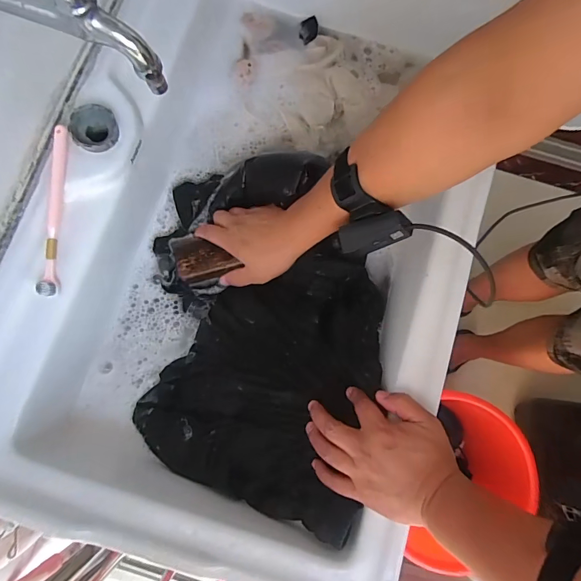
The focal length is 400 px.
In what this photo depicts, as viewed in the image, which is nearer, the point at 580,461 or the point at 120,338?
the point at 120,338

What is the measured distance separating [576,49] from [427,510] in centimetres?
37.9

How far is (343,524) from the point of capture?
42.7 cm

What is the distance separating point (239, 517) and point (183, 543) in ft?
0.207

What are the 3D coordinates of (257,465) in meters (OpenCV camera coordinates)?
(-0.038, 0.206, 0.467)

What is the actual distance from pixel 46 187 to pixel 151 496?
14.12 inches

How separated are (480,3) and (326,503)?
70.6 centimetres

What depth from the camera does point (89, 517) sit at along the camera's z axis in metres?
0.405

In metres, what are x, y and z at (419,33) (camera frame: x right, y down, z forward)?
(0.201, -0.402, 0.623)

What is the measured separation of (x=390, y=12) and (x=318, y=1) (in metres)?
0.113

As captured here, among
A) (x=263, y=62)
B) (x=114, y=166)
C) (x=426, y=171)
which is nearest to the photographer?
(x=426, y=171)

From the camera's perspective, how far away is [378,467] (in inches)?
15.64

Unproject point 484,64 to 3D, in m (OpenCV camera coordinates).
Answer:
(0.139, -0.162, 0.285)

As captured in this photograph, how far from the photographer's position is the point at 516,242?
941mm

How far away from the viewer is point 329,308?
520mm

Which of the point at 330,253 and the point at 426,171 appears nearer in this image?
the point at 426,171

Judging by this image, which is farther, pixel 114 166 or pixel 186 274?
pixel 186 274

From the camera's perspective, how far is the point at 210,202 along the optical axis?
1.867ft

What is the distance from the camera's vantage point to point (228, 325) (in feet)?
1.704

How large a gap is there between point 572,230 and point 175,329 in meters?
0.698

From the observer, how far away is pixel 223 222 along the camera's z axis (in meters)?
0.535

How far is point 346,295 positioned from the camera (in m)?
0.531

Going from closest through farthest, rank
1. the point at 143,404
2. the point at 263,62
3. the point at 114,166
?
1. the point at 114,166
2. the point at 143,404
3. the point at 263,62
